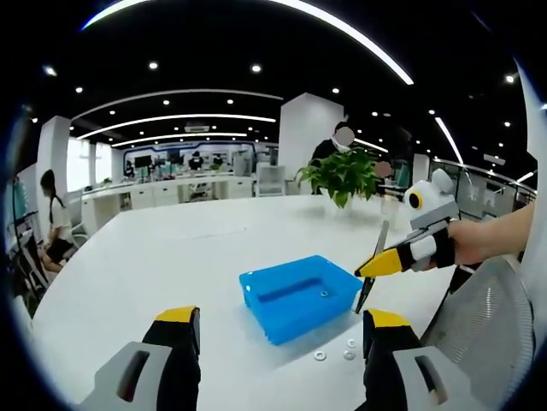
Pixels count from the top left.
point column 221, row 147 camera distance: 466.9 centimetres
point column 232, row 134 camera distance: 466.0 centimetres
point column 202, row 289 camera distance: 30.3 centimetres
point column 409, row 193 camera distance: 21.5 centimetres
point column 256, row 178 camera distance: 291.6 centimetres
